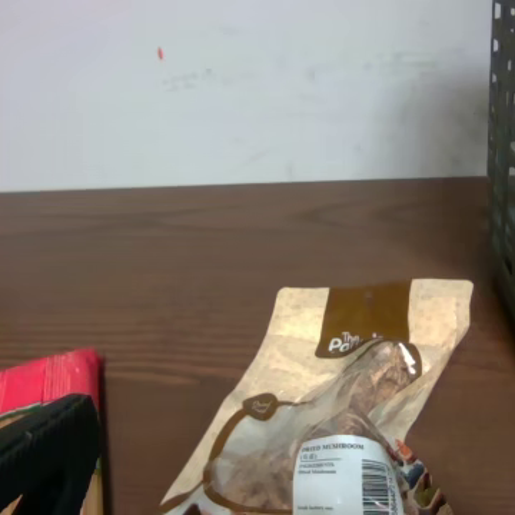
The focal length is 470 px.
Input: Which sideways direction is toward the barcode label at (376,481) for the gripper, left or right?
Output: right
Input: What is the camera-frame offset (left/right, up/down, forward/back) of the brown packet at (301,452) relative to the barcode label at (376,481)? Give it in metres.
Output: 0.034 left / 0.005 up / 0.018 forward
